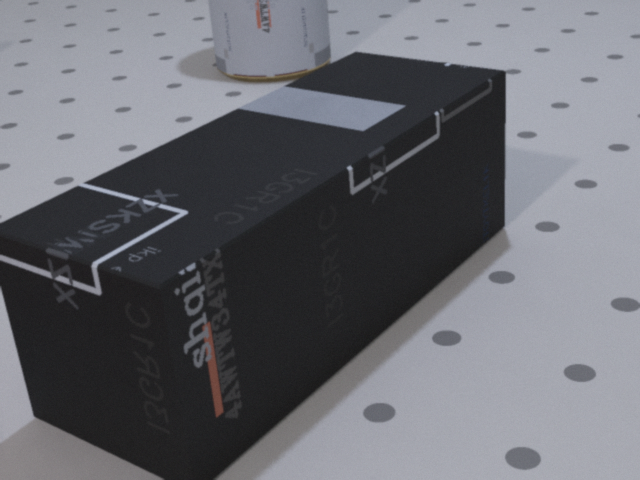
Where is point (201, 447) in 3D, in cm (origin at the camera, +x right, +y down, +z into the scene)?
(-3.3, 5.7, 27.1)

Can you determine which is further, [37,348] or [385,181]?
[385,181]

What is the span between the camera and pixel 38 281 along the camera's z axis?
0.277 meters

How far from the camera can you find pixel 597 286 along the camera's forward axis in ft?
1.176

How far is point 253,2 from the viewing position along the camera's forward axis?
580 millimetres

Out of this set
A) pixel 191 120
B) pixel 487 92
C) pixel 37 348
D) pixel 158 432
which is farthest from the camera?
pixel 191 120

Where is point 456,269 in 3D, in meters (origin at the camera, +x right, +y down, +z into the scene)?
(0.052, 0.011, 0.378)

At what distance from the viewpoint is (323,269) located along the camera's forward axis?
302 mm

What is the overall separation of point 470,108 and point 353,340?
9.8 centimetres

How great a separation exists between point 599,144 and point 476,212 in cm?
12.8

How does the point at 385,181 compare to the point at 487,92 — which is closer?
the point at 385,181

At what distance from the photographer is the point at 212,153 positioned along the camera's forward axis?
0.321 meters

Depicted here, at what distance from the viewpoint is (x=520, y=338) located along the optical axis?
0.332 m

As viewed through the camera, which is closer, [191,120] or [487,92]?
[487,92]

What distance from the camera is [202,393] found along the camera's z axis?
266mm

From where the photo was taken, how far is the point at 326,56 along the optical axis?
0.618 m

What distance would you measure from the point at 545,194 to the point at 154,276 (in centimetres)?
23.3

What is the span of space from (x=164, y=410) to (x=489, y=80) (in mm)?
180

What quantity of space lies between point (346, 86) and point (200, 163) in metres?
0.083

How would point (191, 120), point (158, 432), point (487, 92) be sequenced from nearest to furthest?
point (158, 432) → point (487, 92) → point (191, 120)

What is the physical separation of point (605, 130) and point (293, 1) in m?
0.202

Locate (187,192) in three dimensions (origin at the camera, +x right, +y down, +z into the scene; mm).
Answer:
(-40, -14, 294)

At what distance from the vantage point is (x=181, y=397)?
259 millimetres
